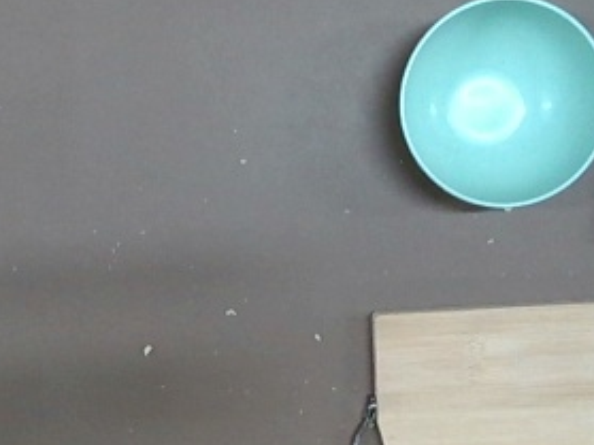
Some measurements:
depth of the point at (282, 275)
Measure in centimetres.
58.7 cm.
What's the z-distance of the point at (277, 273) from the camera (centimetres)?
58.7 cm.
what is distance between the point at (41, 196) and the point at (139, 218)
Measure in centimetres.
7.2 cm.
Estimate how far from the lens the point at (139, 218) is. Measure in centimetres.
58.1 cm.
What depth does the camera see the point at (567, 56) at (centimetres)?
54.6 cm.
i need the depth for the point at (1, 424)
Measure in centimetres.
58.8 cm.
